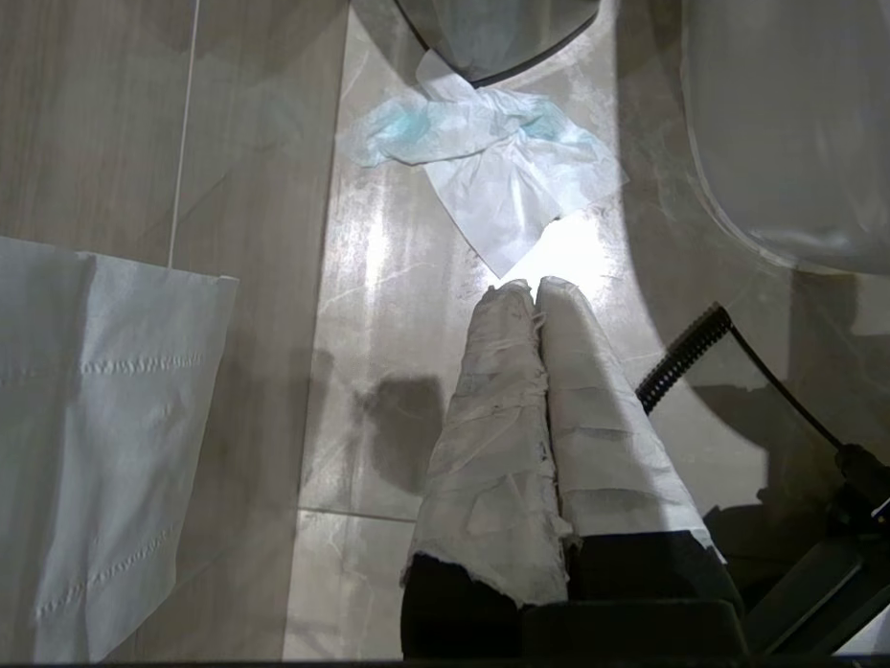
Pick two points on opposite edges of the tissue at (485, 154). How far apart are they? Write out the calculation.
True size ≈ 13.9 cm
Edge pixels: (444, 206), (533, 94)
Size in pixels = √((533 - 444)² + (206 - 94)²) = 143 px
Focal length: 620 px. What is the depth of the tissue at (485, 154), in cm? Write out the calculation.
Depth = focal length × true size / size in pixels = 620 × 13.9 / 143 = 60.3 cm
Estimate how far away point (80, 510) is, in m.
0.137
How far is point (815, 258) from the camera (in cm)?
56.3
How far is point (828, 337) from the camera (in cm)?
61.2
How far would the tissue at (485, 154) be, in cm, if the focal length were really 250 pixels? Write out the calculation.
Depth = focal length × true size / size in pixels = 250 × 13.9 / 143 = 24.3 cm
